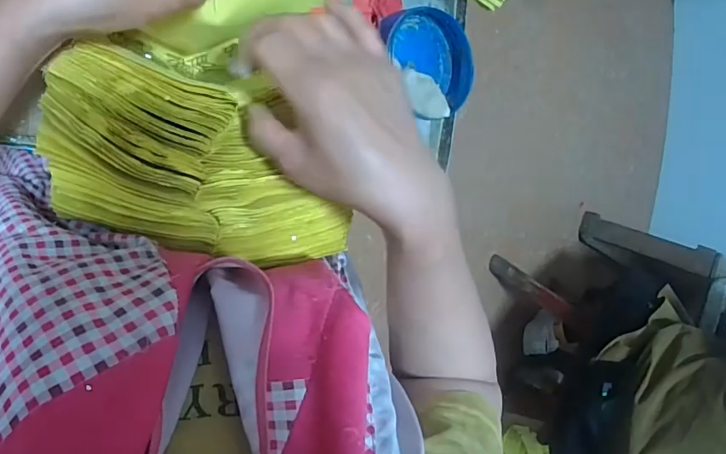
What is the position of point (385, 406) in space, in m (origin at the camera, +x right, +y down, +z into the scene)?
(0.017, 0.099, 0.284)

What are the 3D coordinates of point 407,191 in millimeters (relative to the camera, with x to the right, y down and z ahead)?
(25, -19, 291)

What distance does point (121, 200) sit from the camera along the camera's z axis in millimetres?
295

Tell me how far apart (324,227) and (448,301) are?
0.102m

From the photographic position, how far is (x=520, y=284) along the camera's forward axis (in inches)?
49.75

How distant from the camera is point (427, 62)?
1.803 feet

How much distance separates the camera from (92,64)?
0.869 ft

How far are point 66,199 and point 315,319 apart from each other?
0.168 meters

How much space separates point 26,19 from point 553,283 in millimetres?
1475

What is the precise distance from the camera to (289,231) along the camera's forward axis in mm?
356

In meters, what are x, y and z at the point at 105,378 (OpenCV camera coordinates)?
(-0.102, 0.064, 0.189)

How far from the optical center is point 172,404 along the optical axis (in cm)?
22.7

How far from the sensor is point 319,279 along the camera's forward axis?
0.306 m

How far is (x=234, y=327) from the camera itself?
0.262 meters

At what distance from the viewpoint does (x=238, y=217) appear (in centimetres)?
33.4

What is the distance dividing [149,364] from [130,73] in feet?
0.580
